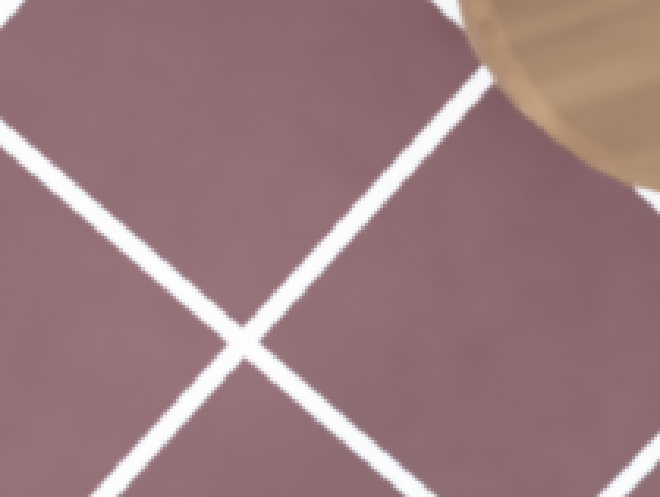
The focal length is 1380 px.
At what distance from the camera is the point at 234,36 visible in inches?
4.73

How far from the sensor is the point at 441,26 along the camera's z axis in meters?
0.119

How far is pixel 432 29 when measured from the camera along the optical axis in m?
0.119

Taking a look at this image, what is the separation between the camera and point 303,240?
4.83 inches

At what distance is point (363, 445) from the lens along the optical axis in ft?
0.411

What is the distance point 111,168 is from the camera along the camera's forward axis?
0.123 meters
